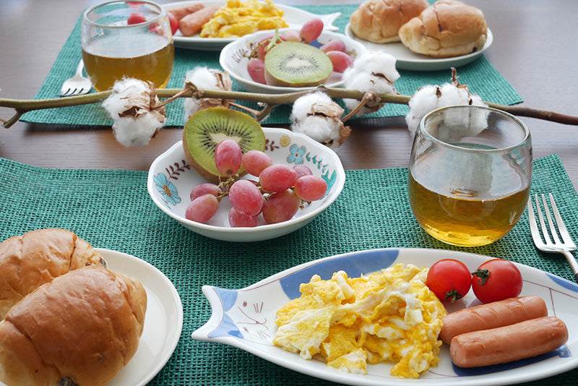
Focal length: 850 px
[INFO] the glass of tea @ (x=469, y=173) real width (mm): 81
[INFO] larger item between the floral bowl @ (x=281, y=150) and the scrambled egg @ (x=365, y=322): floral bowl
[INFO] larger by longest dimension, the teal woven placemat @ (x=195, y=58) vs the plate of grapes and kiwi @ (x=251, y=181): teal woven placemat
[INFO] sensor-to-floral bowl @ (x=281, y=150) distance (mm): 680
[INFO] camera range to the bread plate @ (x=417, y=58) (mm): 852
